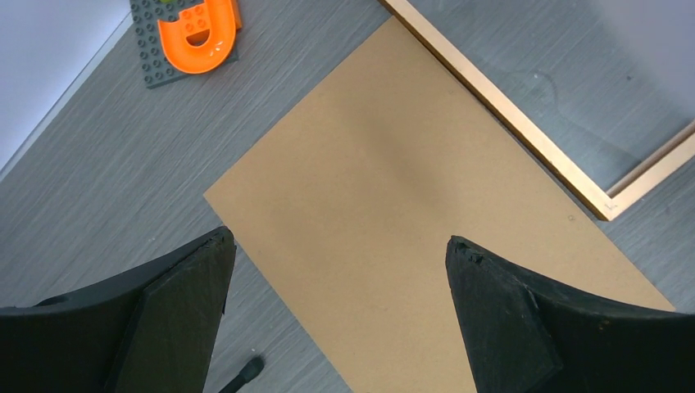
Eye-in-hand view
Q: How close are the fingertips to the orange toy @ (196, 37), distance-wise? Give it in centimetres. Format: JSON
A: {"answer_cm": 37.8}
